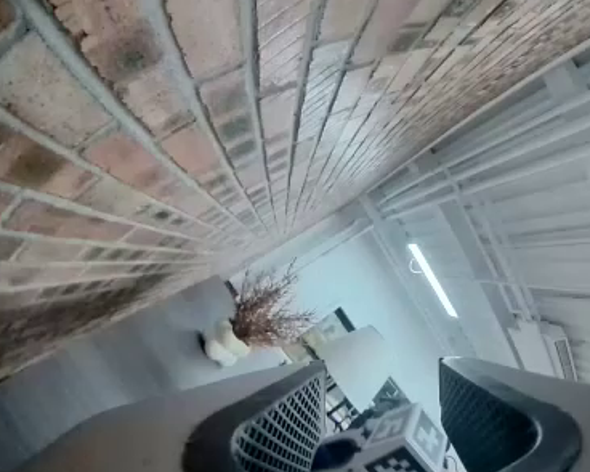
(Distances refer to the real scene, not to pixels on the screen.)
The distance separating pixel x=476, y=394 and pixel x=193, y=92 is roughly 300 millimeters.
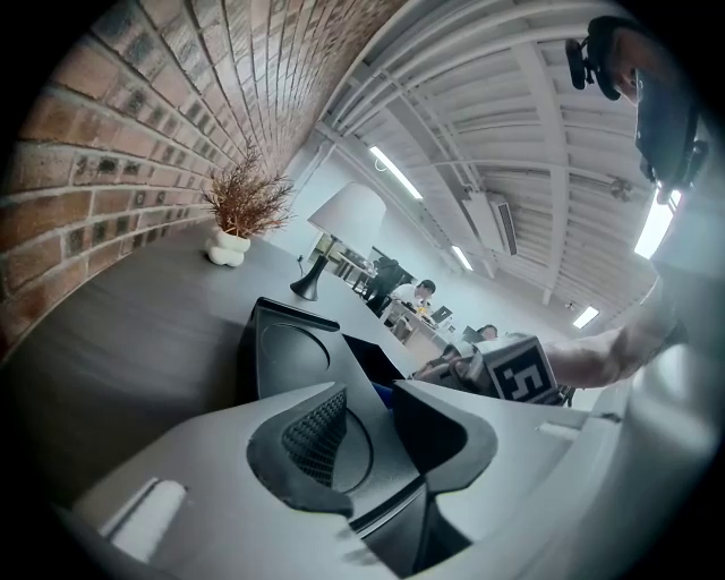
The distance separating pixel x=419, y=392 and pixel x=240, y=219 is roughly 453 millimeters.
